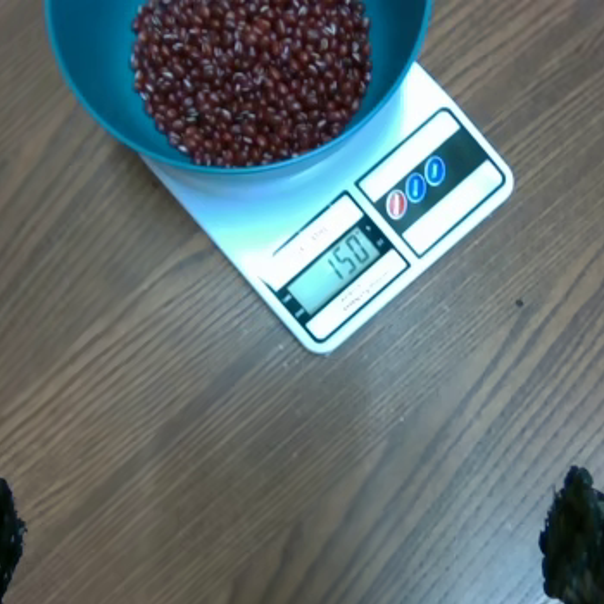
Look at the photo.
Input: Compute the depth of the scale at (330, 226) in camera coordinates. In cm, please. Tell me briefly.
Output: It's roughly 31.2 centimeters from the lens.
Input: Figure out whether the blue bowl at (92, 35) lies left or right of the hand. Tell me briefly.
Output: It's left for the blue bowl at (92, 35).
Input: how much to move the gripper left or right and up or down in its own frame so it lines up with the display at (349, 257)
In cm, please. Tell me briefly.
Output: Move the gripper 3.2 centimeters right and 3.9 centimeters down.
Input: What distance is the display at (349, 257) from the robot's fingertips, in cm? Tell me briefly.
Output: Around 23.0 centimeters to the display at (349, 257).
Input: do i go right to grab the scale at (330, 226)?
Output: yep
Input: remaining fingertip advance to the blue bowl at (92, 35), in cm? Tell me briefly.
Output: 22.8 centimeters or so.
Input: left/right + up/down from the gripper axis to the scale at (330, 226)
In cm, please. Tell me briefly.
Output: The gripper should go 2.2 centimeters right and 2.3 centimeters down.
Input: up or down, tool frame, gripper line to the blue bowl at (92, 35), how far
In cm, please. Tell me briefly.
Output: Nudge it 7.4 centimeters up.
